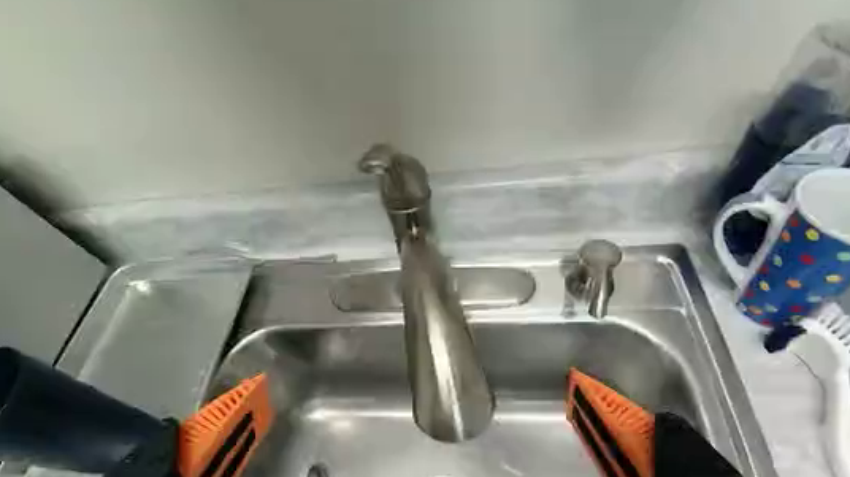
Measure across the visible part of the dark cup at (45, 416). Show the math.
Real size ≈ 8.3 cm
Edge pixels: (38, 463), (54, 369)
Apparent size = √((54 − 38)² + (463 − 369)²) = 95 px
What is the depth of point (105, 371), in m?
0.516
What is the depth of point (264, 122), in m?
0.423
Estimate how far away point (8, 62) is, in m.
0.374
